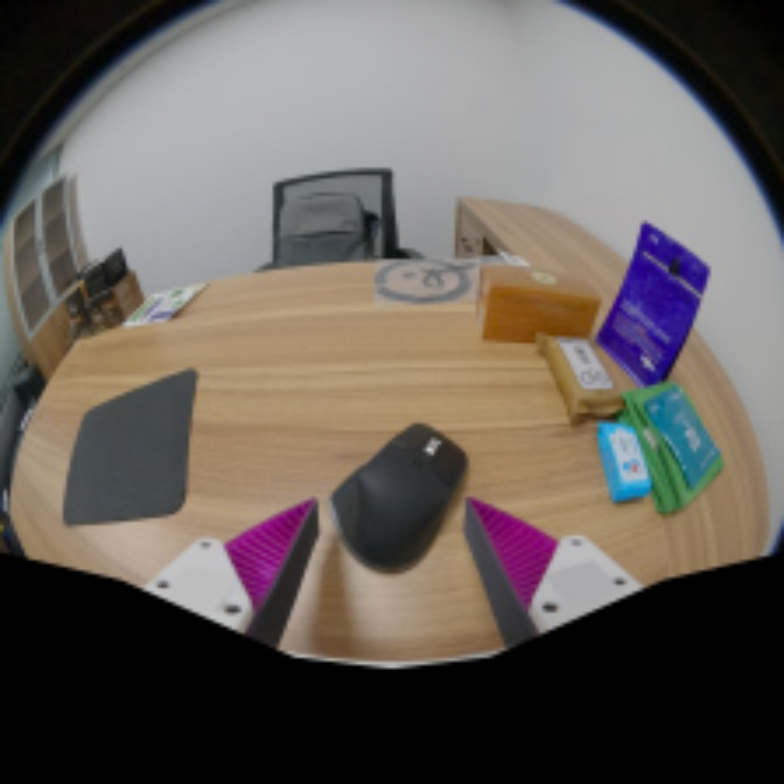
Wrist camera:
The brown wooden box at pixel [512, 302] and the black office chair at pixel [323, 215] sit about 29.4 inches from each other.
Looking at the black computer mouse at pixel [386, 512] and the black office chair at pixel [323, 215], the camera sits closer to the black computer mouse.
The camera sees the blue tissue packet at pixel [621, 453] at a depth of 8.5 inches.
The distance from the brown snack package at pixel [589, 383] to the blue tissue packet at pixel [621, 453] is 3.1 inches.
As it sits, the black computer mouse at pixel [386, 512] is 1.9 inches tall.
